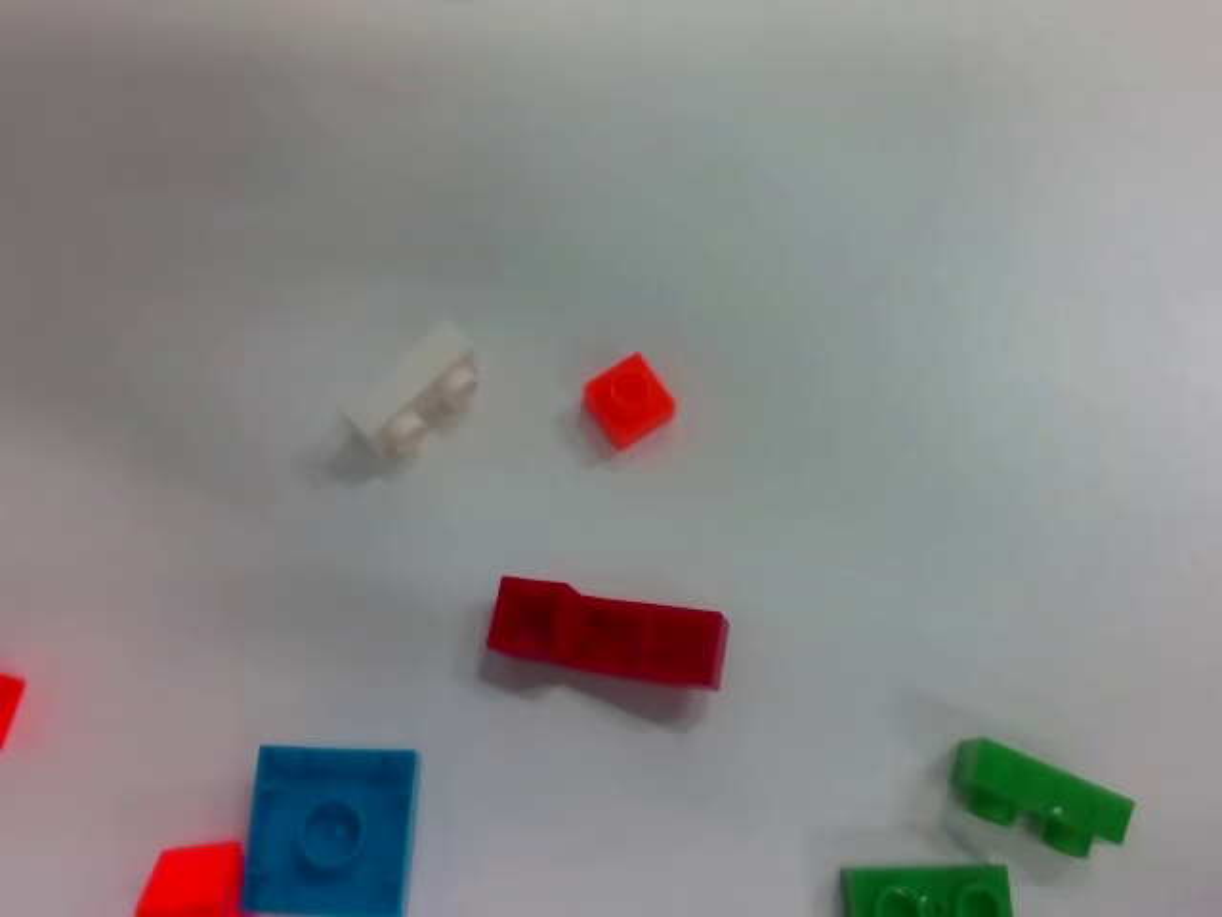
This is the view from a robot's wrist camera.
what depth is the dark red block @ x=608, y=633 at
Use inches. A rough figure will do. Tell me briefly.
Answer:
About 10 in from the camera.
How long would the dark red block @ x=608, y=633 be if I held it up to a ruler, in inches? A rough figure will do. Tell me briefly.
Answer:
About 2 in.
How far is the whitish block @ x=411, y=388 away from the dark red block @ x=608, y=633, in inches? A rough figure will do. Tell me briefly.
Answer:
Estimated: 3 in.
